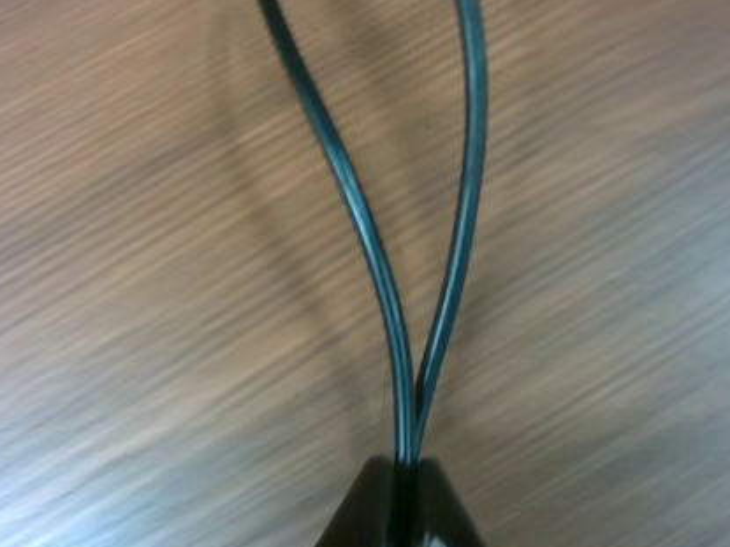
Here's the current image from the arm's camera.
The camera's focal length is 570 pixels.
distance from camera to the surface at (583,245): 0.107 meters
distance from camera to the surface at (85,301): 0.116 meters
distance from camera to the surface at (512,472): 0.100 meters
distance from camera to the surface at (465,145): 0.112 meters
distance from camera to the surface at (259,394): 0.108 meters
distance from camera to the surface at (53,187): 0.122 meters
